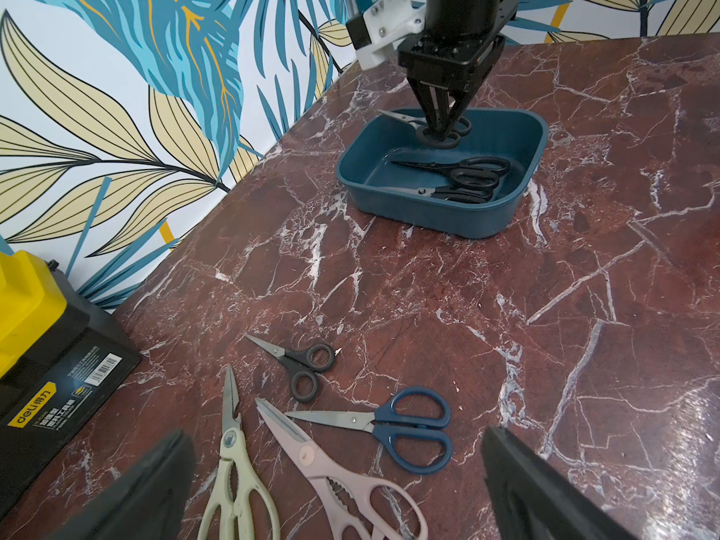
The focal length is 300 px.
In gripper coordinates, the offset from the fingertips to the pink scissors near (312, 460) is 24 millimeters to the left, 194 millimeters down and 117 millimeters forward.
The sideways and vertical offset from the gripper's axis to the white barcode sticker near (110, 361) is 303 millimeters to the left and 199 millimeters down.
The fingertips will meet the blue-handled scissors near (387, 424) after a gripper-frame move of 48 millimeters to the right, 168 millimeters down and 132 millimeters forward.
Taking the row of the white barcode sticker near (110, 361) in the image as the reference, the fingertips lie below it.
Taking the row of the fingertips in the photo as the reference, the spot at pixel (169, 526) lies below it.
